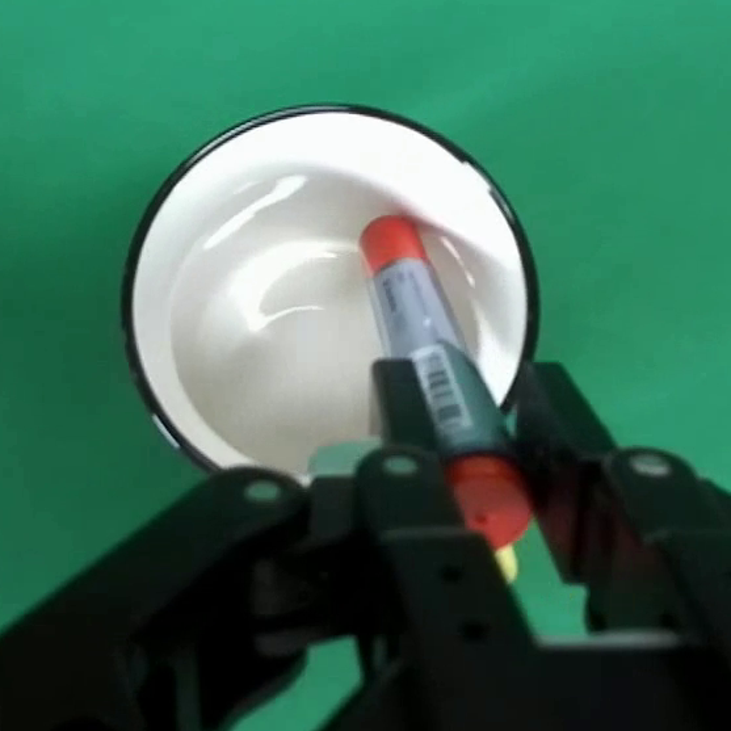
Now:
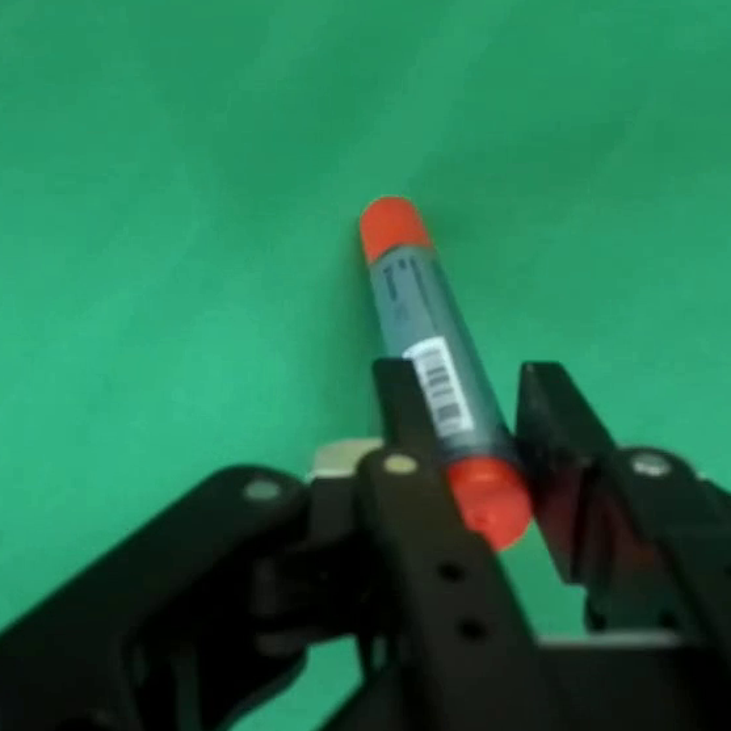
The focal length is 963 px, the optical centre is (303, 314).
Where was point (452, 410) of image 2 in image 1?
moved
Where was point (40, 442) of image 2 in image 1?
out of view
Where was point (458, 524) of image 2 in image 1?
on the gripper
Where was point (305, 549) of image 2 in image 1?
on the gripper
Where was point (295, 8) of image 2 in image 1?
hidden
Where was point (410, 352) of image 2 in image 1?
moved
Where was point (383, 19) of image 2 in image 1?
hidden
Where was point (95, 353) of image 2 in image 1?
out of view
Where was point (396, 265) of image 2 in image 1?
moved
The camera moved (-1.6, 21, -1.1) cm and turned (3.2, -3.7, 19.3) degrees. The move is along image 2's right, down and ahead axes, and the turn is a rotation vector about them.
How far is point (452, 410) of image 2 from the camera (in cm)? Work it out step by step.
Match in image 1: it moved, so can't triangulate
Depth ≈ 16.6 cm
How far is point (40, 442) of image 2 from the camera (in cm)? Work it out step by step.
Match in image 1: out of view, so can't triangulate
Depth ≈ 26.9 cm
